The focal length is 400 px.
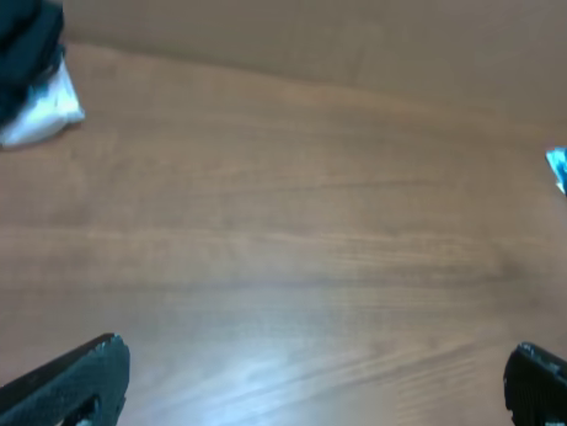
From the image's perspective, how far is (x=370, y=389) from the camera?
0.414 meters

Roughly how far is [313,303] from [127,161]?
0.988ft

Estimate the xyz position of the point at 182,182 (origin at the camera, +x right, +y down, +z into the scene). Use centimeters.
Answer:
(-13.0, -3.9, 53.7)

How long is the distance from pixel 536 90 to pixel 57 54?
3.076 feet

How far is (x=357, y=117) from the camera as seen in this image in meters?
0.739

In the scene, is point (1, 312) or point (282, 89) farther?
point (282, 89)

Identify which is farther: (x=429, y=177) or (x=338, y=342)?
(x=429, y=177)

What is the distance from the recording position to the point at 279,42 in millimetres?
718

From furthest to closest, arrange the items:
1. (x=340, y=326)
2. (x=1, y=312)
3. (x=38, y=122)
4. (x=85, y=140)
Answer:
(x=85, y=140) > (x=38, y=122) > (x=340, y=326) > (x=1, y=312)

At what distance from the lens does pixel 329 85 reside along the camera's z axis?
2.576ft

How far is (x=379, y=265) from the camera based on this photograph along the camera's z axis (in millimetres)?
525

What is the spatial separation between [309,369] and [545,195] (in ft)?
2.004

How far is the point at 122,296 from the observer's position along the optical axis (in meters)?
0.422

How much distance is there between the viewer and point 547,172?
78.5 centimetres

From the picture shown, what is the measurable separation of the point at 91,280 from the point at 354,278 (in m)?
0.296

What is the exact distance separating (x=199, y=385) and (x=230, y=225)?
0.195m

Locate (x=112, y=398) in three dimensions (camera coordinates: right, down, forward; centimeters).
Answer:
(-3.8, 4.2, 9.3)

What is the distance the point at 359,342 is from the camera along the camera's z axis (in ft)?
1.464

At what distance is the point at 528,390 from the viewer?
0.081 metres

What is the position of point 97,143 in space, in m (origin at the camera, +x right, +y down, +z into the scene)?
(-0.242, -0.091, 0.547)

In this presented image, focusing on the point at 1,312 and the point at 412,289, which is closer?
the point at 1,312

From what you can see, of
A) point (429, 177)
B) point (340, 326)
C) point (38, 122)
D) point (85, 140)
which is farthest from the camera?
point (429, 177)

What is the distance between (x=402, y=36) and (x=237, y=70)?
12.39 inches
